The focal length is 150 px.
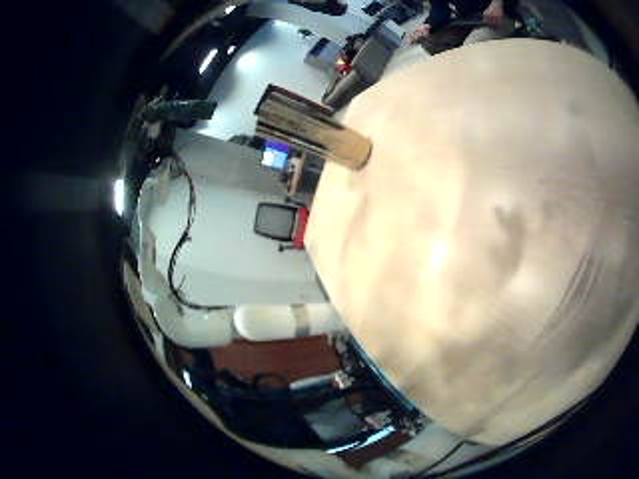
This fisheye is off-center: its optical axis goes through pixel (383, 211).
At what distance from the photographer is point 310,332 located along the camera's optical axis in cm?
30.7

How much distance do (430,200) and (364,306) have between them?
0.252 m

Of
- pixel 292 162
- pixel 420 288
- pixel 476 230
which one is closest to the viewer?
pixel 476 230

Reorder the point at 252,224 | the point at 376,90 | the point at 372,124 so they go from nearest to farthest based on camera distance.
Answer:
the point at 372,124, the point at 376,90, the point at 252,224

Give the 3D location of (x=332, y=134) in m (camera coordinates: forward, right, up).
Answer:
(0.303, -0.115, 0.171)

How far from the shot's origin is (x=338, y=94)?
2.613m

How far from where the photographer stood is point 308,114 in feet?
0.860

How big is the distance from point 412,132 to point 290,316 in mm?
529

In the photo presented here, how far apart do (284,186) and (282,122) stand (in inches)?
92.12

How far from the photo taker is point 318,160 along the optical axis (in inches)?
54.57

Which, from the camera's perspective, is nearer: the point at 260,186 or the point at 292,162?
the point at 292,162

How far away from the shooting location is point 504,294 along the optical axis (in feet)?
0.407

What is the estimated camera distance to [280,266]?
1.669m

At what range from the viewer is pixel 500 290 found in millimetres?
129

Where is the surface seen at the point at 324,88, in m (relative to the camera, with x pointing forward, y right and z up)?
(3.033, -1.548, 3.179)

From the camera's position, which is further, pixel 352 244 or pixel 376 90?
pixel 376 90

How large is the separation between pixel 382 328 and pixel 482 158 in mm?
327

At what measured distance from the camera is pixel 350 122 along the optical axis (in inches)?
21.73

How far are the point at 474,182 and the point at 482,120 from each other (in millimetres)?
102

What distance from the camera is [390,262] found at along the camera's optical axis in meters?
0.258

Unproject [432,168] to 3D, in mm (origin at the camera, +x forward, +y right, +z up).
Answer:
(233, 79, 69)

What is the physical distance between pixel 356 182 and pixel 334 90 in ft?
11.915

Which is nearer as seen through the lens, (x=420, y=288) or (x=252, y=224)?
(x=420, y=288)
